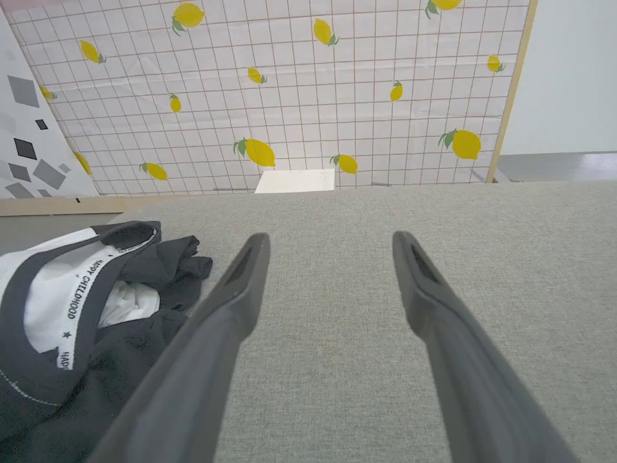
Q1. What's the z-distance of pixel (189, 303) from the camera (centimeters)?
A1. 28.3

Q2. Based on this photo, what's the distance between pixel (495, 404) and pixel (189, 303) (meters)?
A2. 0.263

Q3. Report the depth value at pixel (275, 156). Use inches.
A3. 36.7

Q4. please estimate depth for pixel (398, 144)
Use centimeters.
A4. 87.6

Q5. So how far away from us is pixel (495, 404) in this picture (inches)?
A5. 2.5

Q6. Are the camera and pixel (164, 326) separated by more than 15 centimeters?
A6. yes

